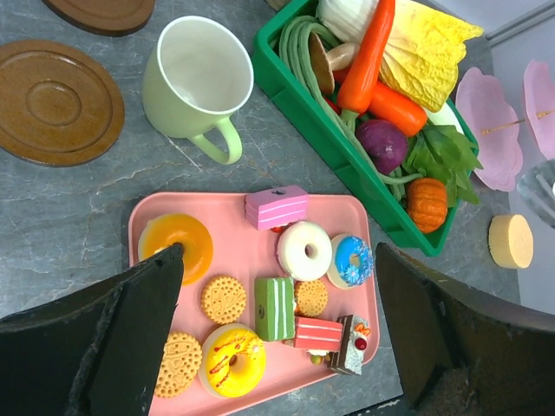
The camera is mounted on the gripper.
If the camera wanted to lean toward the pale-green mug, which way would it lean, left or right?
left
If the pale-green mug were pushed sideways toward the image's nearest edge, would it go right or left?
left
